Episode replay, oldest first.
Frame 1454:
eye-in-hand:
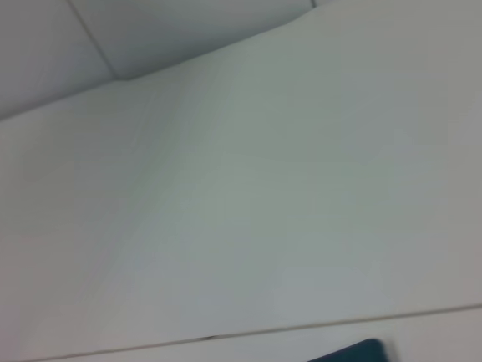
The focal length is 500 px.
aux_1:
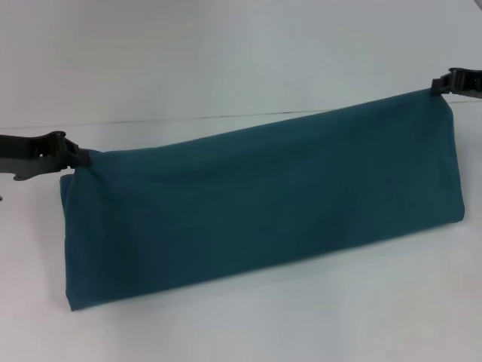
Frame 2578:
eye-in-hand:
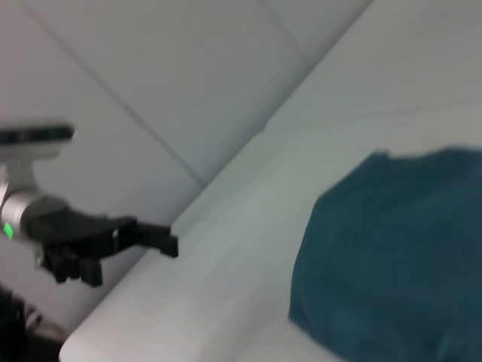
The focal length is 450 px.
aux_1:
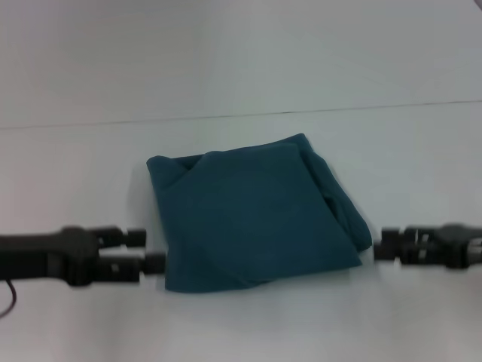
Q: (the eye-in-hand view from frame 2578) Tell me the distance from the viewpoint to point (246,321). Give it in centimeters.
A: roughly 50.5 centimetres
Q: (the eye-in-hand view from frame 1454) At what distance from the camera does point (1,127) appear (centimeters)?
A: roughly 99.5 centimetres
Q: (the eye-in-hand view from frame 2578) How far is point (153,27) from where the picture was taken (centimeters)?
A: roughly 88.5 centimetres
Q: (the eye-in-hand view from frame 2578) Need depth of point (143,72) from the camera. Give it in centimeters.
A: roughly 88.5 centimetres
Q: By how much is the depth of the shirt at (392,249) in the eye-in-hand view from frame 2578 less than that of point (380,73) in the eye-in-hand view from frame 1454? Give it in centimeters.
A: 19.3 centimetres
